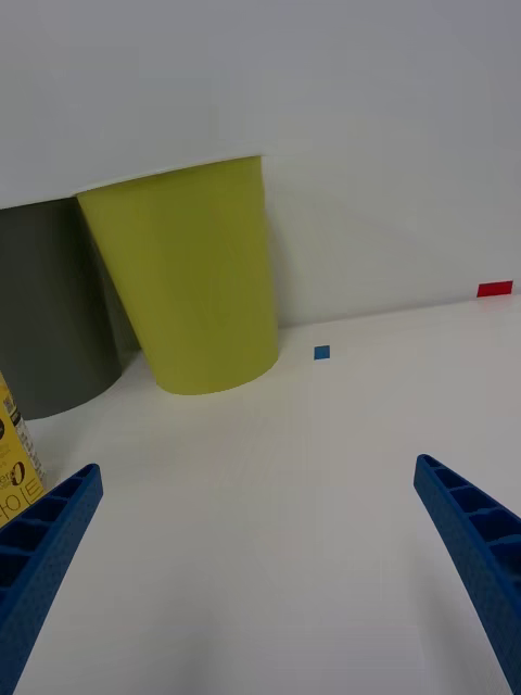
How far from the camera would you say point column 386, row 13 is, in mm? 448 mm
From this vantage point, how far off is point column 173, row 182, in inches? 14.5 in
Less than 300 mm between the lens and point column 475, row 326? no
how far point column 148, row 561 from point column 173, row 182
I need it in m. 0.296 m
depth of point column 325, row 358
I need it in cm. 49.5 cm
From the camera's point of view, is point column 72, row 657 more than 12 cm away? yes
